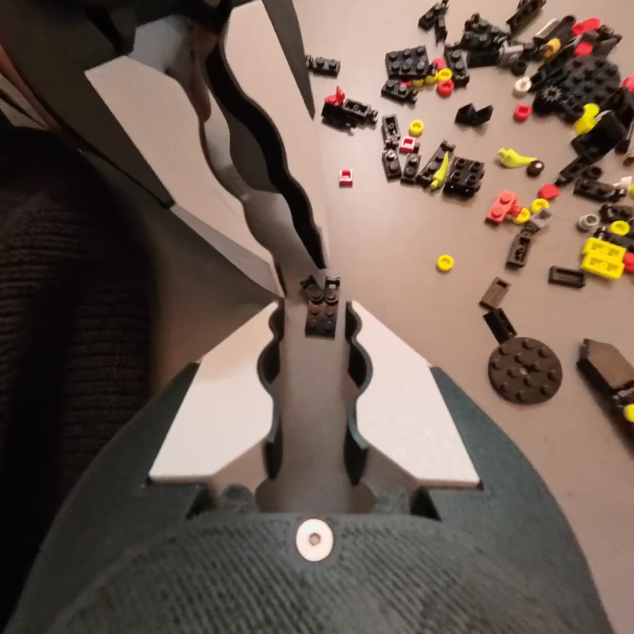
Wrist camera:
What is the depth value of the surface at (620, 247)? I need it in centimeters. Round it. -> The camera is 15 cm from the surface at (620, 247).
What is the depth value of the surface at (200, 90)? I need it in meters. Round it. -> About 0.14 m from the camera.
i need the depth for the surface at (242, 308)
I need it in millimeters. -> I'd say 169 mm.
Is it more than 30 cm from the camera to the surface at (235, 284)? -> Nope
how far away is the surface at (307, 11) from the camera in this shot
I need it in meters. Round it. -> Around 0.21 m.
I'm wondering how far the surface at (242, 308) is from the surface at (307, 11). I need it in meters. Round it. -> That's roughly 0.21 m.
